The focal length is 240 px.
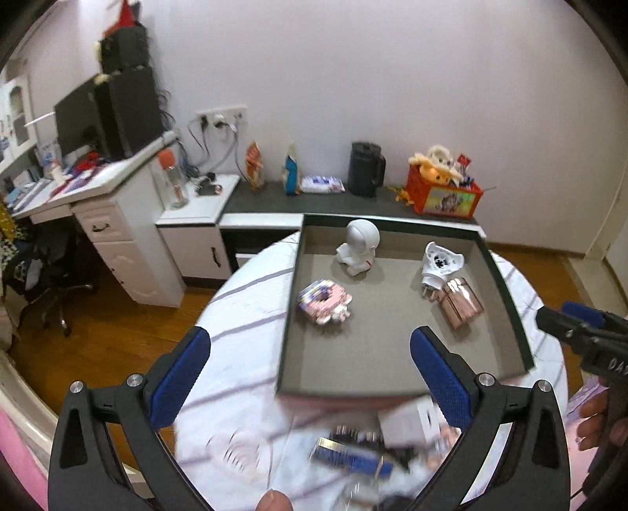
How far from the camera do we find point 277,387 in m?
0.175

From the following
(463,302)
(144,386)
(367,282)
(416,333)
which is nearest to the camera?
(144,386)

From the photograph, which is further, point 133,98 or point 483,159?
point 483,159

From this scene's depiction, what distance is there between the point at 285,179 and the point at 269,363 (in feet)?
2.965

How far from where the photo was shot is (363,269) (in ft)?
1.041

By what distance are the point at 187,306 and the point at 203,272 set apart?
0.207 metres

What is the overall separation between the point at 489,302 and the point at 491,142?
117.5cm

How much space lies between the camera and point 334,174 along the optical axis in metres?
1.137

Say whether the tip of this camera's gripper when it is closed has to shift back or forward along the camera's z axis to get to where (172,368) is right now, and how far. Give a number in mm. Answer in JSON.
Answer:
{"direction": "back", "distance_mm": 57}

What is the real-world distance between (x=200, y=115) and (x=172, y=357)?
1.181 m

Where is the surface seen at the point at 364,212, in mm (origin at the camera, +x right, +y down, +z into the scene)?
(237, -191, 978)

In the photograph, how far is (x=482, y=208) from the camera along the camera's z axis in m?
1.195

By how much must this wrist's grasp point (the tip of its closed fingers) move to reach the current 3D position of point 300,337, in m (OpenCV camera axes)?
(-0.008, 0.054, 0.132)

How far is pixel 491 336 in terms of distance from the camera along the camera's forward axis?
24.8 centimetres

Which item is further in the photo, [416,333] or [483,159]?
[483,159]

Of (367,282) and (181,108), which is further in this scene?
(181,108)

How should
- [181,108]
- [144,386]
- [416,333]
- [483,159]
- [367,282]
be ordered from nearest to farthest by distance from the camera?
1. [144,386]
2. [416,333]
3. [367,282]
4. [181,108]
5. [483,159]

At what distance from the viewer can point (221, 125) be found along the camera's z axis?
3.094 feet

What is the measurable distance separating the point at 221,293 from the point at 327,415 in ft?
0.676

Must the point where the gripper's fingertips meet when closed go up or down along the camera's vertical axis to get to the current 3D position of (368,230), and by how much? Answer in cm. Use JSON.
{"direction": "up", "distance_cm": 7.0}

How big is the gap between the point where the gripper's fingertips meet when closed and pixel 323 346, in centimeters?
14.2

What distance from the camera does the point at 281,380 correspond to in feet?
0.594

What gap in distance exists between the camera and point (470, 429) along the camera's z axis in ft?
0.140

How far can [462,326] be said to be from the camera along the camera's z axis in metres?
0.265

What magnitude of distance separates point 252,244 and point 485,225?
145.1cm

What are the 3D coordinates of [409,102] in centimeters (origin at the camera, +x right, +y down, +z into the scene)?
(45.3, -69.9, 85.0)

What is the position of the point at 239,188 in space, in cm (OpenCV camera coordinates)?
(-33.4, -34.1, 111.0)
